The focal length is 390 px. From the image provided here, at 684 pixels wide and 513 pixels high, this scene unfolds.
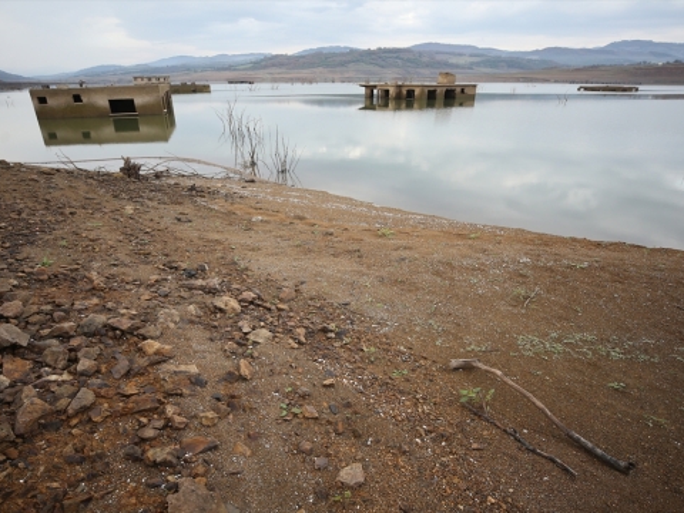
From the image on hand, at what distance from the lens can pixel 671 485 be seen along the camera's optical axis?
9.65 ft

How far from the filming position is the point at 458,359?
12.8ft

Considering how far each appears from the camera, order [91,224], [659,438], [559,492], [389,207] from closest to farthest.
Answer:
[559,492] → [659,438] → [91,224] → [389,207]

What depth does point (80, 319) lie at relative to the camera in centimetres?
315

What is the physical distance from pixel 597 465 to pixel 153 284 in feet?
14.0

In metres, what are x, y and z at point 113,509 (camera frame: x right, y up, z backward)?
(-1.21, -1.33, -2.02)

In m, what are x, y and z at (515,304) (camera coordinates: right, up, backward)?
(2.22, -0.61, -5.17)

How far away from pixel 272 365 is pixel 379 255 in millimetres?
3411

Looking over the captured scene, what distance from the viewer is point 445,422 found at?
10.6ft

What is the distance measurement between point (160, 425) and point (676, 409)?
431cm

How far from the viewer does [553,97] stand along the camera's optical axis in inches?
2100

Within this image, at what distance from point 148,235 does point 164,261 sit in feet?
3.52

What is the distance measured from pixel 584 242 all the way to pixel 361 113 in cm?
2823

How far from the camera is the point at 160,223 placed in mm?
6538

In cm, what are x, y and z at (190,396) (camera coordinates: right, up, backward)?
(-110, -101, -279)

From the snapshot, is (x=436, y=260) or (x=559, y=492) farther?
(x=436, y=260)

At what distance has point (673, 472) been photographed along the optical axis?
3033 mm

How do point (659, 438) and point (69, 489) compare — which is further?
point (659, 438)

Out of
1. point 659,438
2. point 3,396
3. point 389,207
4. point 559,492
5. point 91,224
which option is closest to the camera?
point 3,396

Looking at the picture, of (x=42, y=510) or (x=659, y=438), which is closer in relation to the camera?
(x=42, y=510)

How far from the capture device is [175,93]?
57.3m

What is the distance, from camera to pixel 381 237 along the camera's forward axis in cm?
783

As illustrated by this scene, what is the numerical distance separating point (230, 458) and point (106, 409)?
0.86 metres
